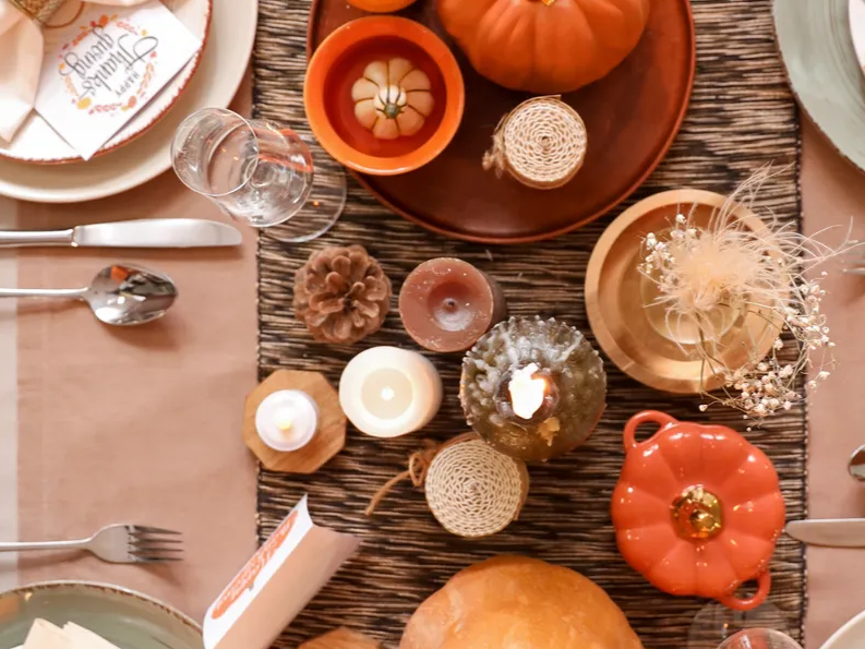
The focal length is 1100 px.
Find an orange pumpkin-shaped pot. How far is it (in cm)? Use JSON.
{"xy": [697, 511], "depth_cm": 67.7}
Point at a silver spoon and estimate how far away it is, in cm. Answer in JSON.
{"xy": [99, 296], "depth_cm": 74.8}
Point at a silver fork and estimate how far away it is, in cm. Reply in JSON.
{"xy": [98, 547], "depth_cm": 74.6}
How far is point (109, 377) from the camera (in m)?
0.755
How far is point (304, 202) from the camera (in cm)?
74.6
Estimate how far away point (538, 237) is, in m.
0.729
